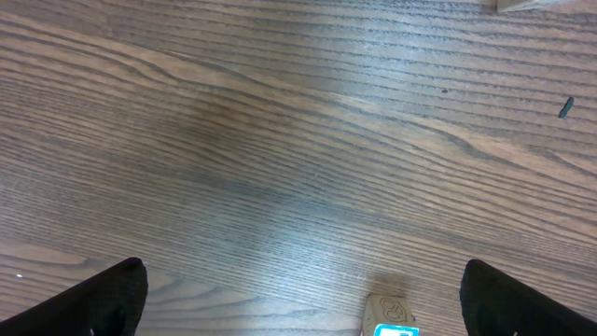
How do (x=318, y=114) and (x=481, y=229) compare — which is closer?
(x=318, y=114)

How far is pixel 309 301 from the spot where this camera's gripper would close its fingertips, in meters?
0.16

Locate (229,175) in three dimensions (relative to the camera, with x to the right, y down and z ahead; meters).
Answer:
(-0.049, 0.005, 0.210)

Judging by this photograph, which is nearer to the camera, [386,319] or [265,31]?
[265,31]

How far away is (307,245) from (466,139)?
0.432ft

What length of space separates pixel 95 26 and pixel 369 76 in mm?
171

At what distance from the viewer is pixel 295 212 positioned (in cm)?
21.7

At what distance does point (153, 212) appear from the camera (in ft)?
0.72

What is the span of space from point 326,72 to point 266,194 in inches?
3.58

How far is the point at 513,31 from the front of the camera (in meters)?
0.18

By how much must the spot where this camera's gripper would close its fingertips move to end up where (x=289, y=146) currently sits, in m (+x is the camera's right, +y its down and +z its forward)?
(-0.006, -0.049, 0.107)

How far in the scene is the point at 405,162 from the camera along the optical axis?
204 mm

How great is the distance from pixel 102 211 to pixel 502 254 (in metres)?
0.30

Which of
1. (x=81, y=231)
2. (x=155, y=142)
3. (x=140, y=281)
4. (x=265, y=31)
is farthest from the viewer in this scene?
(x=81, y=231)

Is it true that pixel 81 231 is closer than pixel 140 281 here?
No

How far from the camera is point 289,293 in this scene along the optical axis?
9.35 inches

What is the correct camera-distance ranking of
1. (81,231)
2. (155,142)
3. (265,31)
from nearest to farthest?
(265,31), (155,142), (81,231)

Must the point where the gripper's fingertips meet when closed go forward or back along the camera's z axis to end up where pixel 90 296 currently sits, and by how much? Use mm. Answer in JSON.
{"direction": "back", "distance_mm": 25}

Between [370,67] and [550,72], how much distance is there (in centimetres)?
11.2

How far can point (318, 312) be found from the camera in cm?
24.2

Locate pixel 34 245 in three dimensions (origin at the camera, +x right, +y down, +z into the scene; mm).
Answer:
(-203, 58, 229)

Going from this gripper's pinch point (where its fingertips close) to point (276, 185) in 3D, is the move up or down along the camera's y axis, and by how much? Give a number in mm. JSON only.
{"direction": "up", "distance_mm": 23}

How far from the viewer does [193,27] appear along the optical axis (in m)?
0.18

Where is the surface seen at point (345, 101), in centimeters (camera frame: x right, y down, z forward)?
(2.9, -4.3, 19.3)

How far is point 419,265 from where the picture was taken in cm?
22.8

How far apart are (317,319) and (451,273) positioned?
0.11 meters

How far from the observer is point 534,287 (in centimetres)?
23.1
